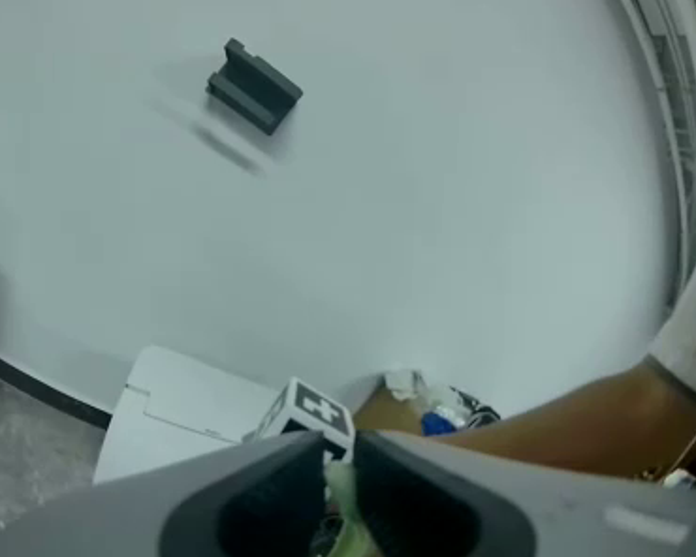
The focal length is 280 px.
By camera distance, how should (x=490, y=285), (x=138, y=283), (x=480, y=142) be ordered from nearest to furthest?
(x=138, y=283) → (x=480, y=142) → (x=490, y=285)

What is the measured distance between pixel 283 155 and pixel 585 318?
1.61 m

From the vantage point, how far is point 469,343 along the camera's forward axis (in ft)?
3.27

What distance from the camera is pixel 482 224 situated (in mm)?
813

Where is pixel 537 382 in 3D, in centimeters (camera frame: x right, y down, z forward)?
(101.7, 54.9, 131.2)

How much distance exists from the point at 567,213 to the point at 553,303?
399 mm

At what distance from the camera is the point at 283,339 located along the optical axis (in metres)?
0.77

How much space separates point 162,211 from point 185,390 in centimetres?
39.3

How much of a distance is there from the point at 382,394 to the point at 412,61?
976mm

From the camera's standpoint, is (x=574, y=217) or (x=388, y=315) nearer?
(x=388, y=315)

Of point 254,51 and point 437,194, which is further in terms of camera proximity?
point 437,194

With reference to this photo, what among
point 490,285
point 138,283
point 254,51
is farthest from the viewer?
point 490,285

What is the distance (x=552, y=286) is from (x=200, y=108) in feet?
4.33

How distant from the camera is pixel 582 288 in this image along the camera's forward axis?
1.12m

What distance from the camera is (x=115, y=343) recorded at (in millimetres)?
621

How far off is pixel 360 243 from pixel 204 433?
0.56 metres

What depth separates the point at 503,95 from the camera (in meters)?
0.67

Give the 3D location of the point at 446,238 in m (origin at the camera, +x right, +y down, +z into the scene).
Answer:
(0.284, -0.117, 0.793)

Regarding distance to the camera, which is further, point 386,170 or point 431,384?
point 431,384

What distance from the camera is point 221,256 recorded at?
0.63m

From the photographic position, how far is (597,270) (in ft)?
3.66

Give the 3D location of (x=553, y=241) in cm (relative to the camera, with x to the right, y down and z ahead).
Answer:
(77.3, -14.3, 93.9)

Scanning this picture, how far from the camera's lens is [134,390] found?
0.42m
